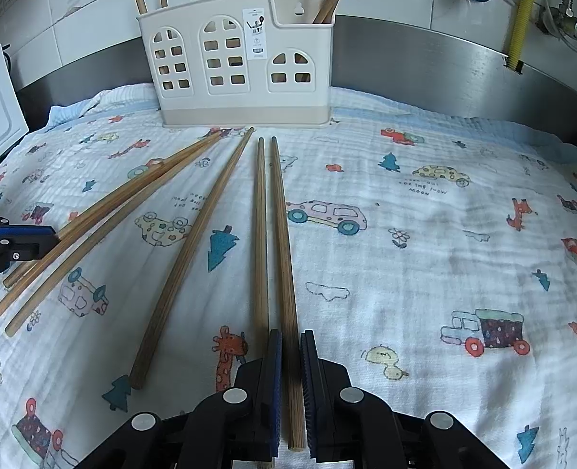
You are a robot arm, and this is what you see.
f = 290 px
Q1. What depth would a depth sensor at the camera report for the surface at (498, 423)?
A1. Roughly 85 mm

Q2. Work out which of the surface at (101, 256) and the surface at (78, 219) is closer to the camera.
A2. The surface at (101, 256)

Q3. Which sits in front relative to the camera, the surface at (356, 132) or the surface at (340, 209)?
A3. The surface at (340, 209)

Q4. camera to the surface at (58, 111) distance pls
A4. Roughly 425 mm

